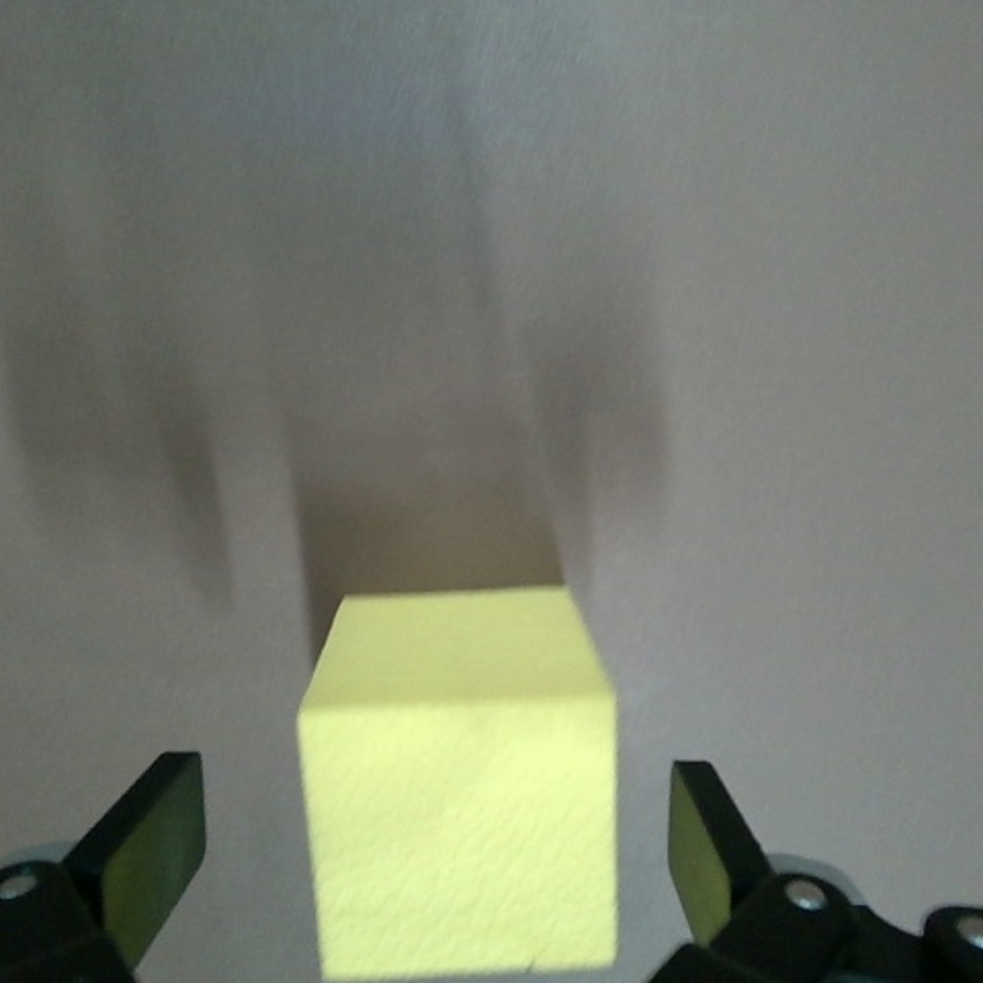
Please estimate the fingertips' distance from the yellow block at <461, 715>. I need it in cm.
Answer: I estimate 2.9 cm.
